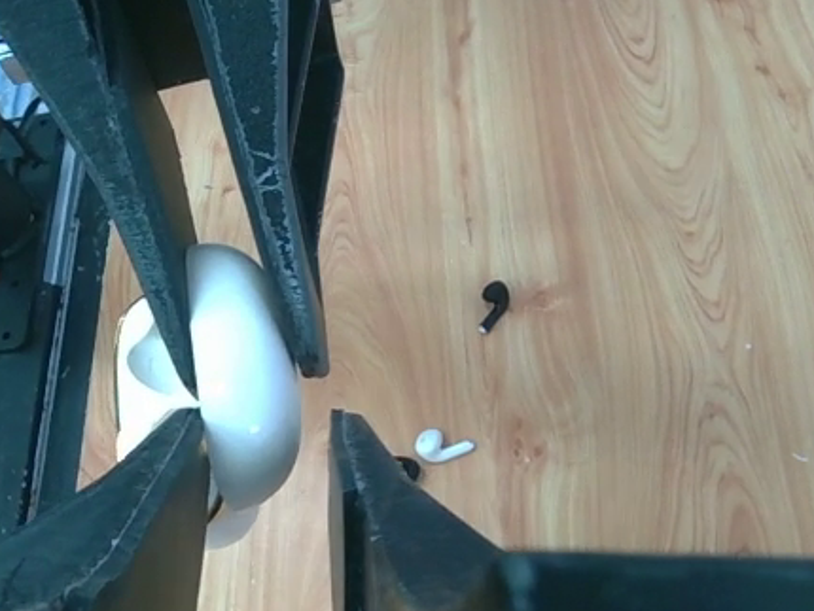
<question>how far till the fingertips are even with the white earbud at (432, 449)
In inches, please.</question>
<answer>6.4 inches</answer>
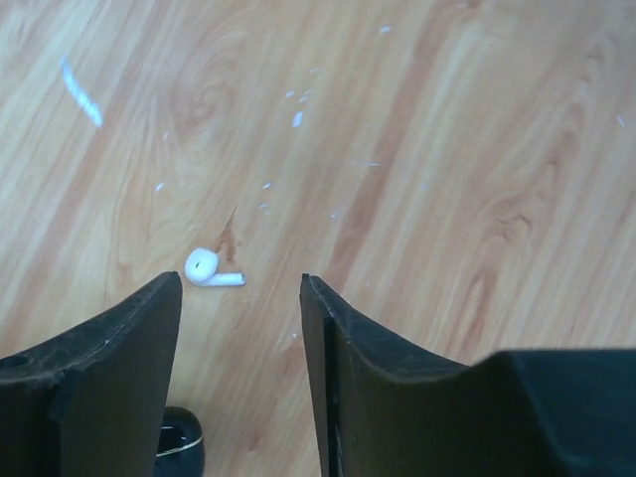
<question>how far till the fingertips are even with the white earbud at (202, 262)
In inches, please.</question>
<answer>1.8 inches</answer>
